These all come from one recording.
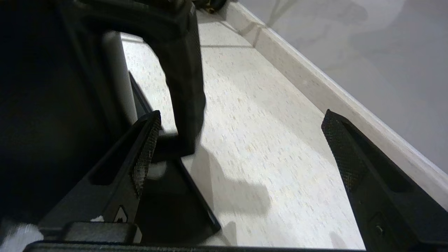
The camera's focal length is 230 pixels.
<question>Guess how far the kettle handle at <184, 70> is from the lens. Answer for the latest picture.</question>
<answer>It's about 12.4 cm away.</answer>
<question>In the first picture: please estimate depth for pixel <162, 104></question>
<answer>Maybe 31.0 cm.</answer>
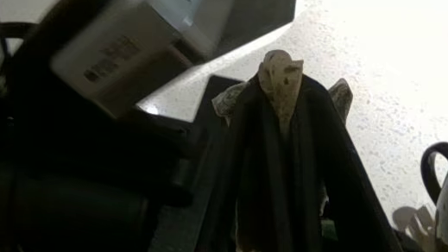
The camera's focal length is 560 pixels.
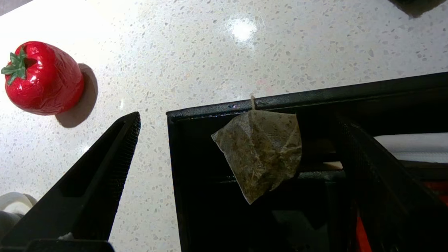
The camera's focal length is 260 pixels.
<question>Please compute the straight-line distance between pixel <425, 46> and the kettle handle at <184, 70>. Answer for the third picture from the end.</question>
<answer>About 29.2 cm, straight-line.</answer>
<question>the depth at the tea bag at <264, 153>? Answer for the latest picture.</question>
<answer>Its depth is about 11.7 cm.</answer>
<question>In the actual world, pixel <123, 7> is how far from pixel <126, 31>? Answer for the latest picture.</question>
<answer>That's roughly 3.4 cm.</answer>
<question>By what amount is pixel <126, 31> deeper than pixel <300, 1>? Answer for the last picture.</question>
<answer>It's 6.9 cm farther away.</answer>
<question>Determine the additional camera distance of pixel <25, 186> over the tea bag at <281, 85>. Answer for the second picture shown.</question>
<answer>8.7 cm more distance.</answer>
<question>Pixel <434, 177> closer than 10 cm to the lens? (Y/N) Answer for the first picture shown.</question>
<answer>N</answer>
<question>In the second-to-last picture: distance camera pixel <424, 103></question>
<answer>Somewhere near 56.4 cm.</answer>
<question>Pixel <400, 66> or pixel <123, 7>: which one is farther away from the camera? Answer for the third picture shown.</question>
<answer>My answer is pixel <123, 7>.</answer>
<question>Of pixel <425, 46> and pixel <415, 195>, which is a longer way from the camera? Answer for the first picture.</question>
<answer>Farther: pixel <425, 46></answer>
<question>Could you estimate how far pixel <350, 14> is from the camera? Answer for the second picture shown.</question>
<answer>About 67.2 cm from the camera.</answer>
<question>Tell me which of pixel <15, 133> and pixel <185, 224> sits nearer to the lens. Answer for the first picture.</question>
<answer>Pixel <15, 133> is closer.</answer>
